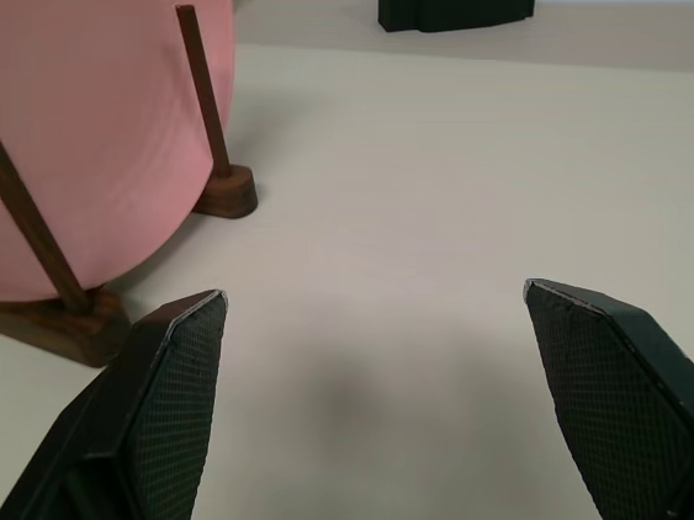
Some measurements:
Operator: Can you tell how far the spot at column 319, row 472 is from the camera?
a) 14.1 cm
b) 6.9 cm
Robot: a)
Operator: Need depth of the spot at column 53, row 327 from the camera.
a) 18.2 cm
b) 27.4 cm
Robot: a)
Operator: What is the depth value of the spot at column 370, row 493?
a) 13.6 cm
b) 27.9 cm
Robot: a)
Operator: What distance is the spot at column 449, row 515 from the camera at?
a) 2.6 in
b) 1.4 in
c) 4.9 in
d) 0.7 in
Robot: c)
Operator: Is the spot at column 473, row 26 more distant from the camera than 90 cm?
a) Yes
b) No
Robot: b)
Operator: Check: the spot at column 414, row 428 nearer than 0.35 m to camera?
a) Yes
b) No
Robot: a)
